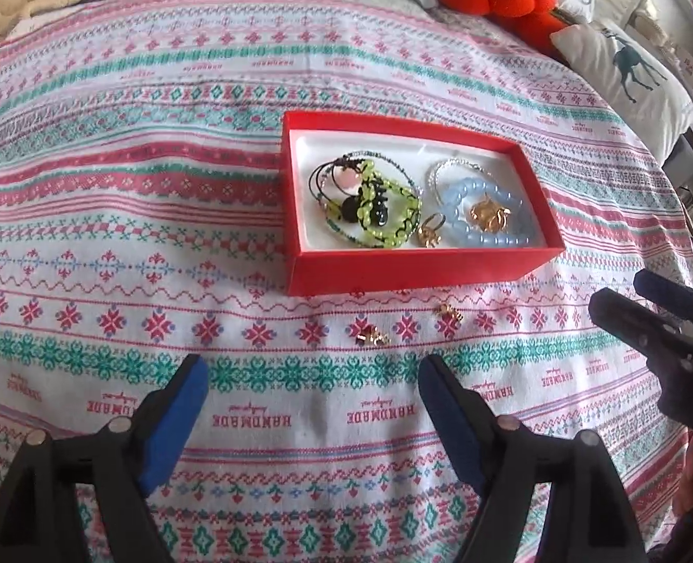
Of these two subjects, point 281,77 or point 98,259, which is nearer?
point 98,259

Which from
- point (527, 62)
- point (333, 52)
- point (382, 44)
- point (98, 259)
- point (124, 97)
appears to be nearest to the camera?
point (98, 259)

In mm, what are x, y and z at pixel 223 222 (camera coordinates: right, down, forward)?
(-78, -38, 191)

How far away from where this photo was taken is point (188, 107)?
203 mm

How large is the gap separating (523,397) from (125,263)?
0.866ft

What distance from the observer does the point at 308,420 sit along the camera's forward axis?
0.154 metres

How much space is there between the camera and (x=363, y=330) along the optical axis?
0.182 m

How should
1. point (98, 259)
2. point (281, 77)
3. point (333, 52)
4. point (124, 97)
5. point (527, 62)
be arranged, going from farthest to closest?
1. point (527, 62)
2. point (333, 52)
3. point (281, 77)
4. point (124, 97)
5. point (98, 259)

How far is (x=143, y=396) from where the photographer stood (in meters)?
0.134

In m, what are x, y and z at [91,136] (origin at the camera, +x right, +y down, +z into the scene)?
(-0.200, -0.117, 0.175)

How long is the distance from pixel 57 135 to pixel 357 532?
0.363 m

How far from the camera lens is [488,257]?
0.170 meters

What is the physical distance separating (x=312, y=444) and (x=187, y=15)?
1.428 ft

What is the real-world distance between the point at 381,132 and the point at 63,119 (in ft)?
0.889

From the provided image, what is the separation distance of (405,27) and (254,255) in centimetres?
36.0

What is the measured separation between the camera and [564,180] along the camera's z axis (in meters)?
0.306

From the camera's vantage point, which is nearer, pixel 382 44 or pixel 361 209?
pixel 361 209

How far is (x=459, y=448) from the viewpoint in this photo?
77 millimetres

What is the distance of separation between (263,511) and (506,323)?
0.191 meters

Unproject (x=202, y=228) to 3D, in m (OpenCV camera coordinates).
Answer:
(-0.090, -0.034, 0.184)

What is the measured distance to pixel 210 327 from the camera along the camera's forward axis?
158mm

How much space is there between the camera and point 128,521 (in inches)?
1.47

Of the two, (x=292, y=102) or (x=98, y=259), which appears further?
(x=292, y=102)
